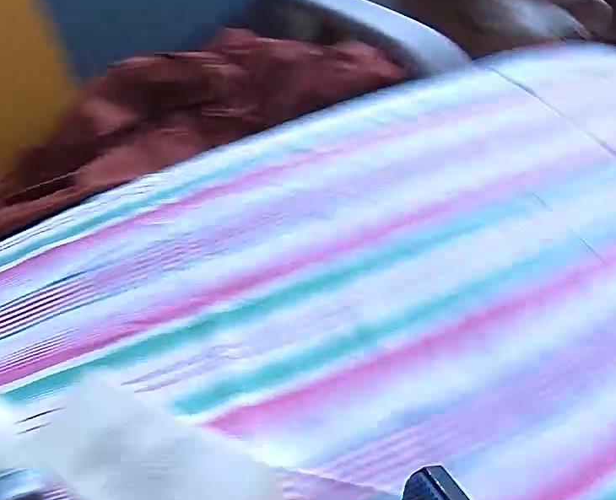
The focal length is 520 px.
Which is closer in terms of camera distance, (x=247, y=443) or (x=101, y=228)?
(x=247, y=443)

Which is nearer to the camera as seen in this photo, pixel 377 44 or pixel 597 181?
pixel 597 181

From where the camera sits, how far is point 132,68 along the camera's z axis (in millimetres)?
513

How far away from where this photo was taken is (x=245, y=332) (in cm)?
26.8

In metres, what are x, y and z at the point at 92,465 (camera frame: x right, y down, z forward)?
(-0.076, 0.078, 0.163)

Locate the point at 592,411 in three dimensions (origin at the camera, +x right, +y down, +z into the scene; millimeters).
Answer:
(138, 67, 209)

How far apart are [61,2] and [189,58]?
35.5 cm

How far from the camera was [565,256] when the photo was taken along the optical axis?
0.924 feet

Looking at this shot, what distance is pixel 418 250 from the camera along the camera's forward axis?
0.977ft

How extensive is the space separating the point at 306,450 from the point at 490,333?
4.31 inches

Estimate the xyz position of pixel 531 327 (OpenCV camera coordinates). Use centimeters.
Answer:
(11.7, 3.6, 24.9)

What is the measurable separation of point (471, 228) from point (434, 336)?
8.5cm

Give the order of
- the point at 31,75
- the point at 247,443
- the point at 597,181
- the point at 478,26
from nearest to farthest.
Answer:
the point at 247,443, the point at 597,181, the point at 31,75, the point at 478,26

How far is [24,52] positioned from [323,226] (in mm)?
677

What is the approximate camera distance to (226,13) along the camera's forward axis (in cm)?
81.7

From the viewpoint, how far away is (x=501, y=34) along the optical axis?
854 mm

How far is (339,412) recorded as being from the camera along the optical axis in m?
0.228

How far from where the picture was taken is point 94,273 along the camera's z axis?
1.038 feet

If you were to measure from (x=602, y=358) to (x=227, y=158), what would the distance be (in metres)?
0.294

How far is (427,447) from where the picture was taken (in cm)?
21.0

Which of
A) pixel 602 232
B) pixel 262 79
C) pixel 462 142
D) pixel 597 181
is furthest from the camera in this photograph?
pixel 262 79

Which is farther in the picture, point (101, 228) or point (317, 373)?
point (101, 228)

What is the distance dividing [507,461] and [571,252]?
14.0 centimetres
